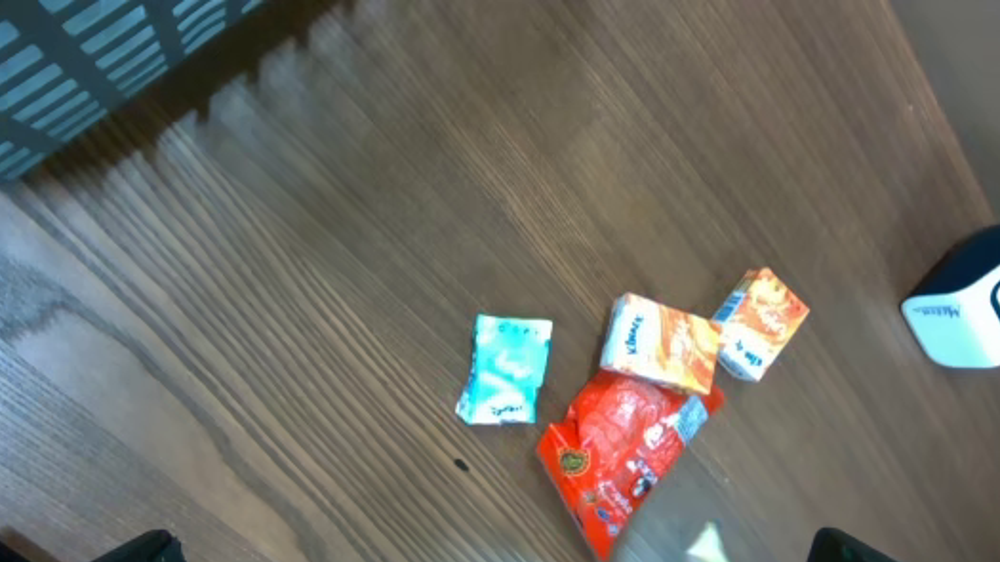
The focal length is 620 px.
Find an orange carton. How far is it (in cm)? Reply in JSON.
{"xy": [764, 313], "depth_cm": 46.7}
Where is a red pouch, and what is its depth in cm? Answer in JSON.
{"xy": [633, 421], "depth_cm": 42.9}
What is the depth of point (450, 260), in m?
0.41
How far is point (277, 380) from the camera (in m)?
0.39
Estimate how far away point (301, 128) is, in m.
0.37
